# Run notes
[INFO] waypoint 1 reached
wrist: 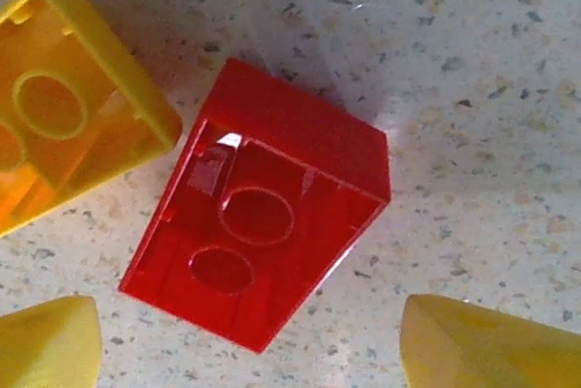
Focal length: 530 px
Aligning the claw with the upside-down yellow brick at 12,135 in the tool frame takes 42 mm left and 30 mm up.
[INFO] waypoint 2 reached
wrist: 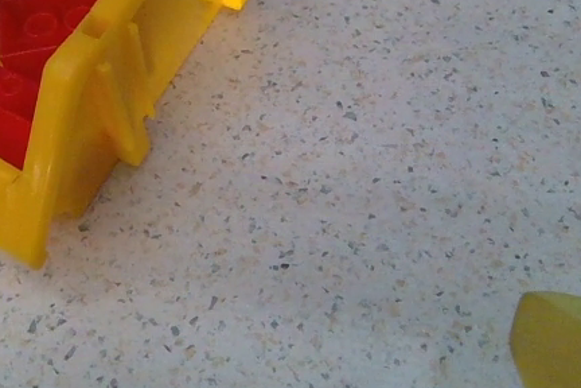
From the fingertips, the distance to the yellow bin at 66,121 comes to 76 mm.
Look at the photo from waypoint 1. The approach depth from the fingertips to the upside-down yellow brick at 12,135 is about 14 mm.
